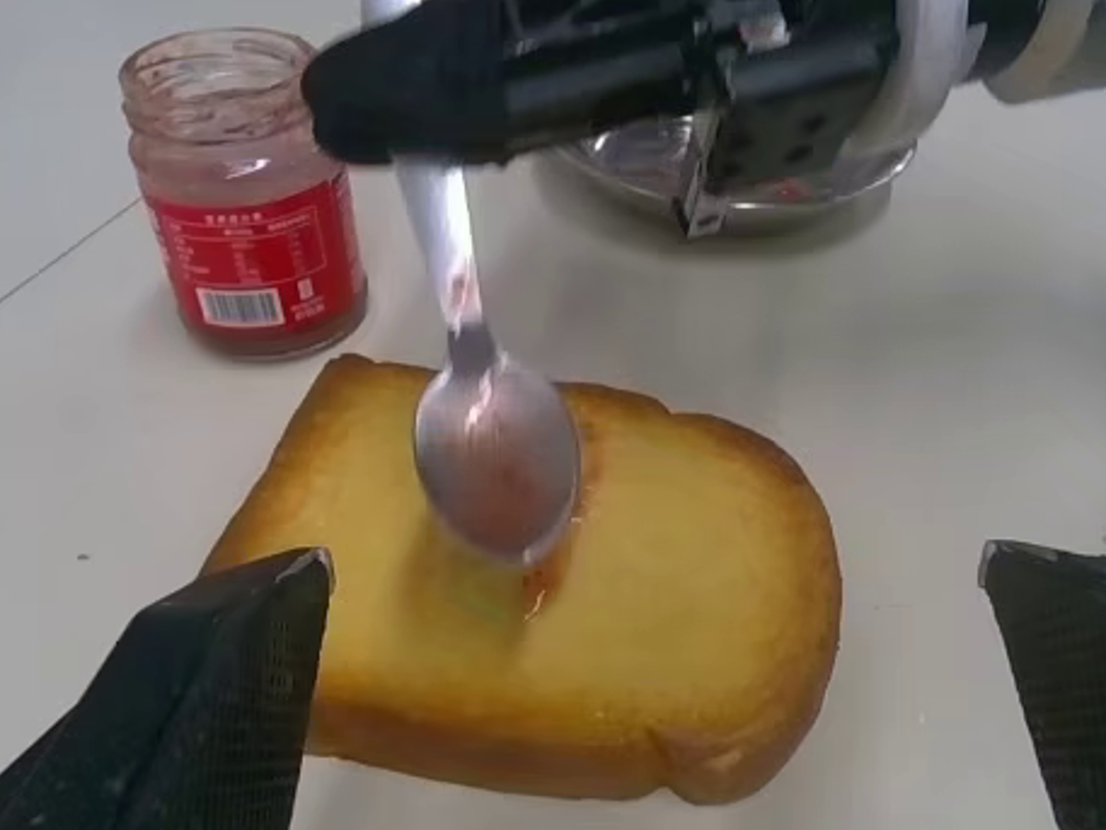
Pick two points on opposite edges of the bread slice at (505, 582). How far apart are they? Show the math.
True size ≈ 13.7 cm
Edges: (216, 547), (838, 623)
Size in the image = √((838 - 216)² + (623 - 547)²) = 627 px
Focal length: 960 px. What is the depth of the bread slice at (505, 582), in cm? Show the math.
Distance from the camera = focal length × true size / size in the image = 960 × 13.7 / 627 = 21.0 cm
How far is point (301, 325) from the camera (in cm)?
28.0
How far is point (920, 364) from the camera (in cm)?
29.0
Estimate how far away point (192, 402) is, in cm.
27.3
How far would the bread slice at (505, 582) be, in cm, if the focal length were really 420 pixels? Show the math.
Distance from the camera = focal length × true size / size in the image = 420 × 13.7 / 627 = 9.2 cm
